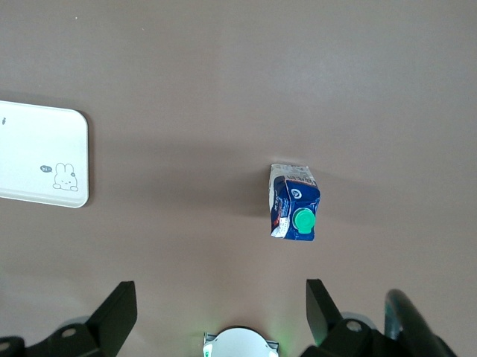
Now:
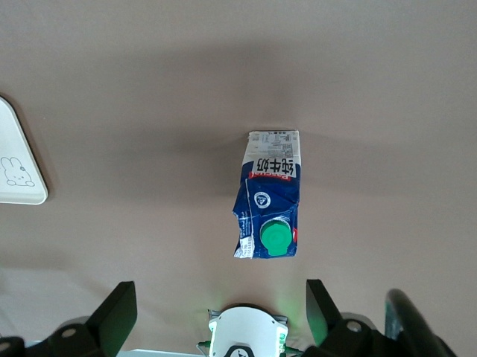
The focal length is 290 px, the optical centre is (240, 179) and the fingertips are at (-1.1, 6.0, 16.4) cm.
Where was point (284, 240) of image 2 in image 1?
[310, 222]
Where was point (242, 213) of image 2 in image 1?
[284, 198]
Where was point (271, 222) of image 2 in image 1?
[301, 209]
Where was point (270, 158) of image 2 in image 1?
[294, 175]
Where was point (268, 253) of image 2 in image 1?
[298, 232]
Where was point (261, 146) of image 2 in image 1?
[284, 171]
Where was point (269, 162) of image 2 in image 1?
[295, 176]
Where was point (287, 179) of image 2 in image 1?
[310, 185]
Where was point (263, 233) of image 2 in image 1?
[296, 216]
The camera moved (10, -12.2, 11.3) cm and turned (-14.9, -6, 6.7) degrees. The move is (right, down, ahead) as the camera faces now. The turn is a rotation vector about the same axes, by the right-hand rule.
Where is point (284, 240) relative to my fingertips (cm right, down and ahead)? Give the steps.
Match in image 1: (310, 222)
Lens distortion: small
Without the rotation = (310, 222) rotated by (14.9, 6, -6.7) degrees = (343, 136)
Disparity in y = 136 - 240 = -104 px
Pixels from centre = 136 - 179 = -43 px
Depth = (focal length · move down - pixels from centre · move ahead) / disparity = (290 · (-12.2) - (-43) · 11.3) / (-104) = (-3538 - (-485.9)) / (-104) = -3052.1 / (-104) = 29.3 cm
Right of the camera = (x - centre x) · depth / focal length = (284 - 240) · 29.3 / 290 = 4.4 cm
Down from the camera = (y - centre y) · depth / focal length = (240 - 179) · 29.3 / 290 = 6.2 cm
Offset = (right, down, depth) - fingertips = (4.4, 6.2, 29.3) - (-1.1, 6.0, 16.4) = (5.5, 0.2, 12.9) cm
Would closing now pinch that exact spot? no
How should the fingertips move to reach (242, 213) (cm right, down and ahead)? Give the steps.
Match in image 1: (284, 198)
Lens distortion: small
Without the rotation = (284, 198) rotated by (14.9, 6, -6.7) degrees = (314, 114)
Disparity in y = 114 - 213 = -99 px
Pixels from centre = 114 - 179 = -65 px
Depth = (focal length · move down - pixels from centre · move ahead) / disparity = (290 · (-12.2) - (-65) · 11.3) / (-99) = (-3538 - (-734.5)) / (-99) = -2803.5 / (-99) = 28.3 cm
Right of the camera = (x - centre x) · depth / focal length = (242 - 240) · 28.3 / 290 = 0.2 cm
Down from the camera = (y - centre y) · depth / focal length = (213 - 179) · 28.3 / 290 = 3.3 cm
Offset = (right, down, depth) - fingertips = (0.2, 3.3, 28.3) - (-1.1, 6.0, 16.4) = (1.3, -2.7, 11.9) cm
Would closing now pinch that exact spot? no
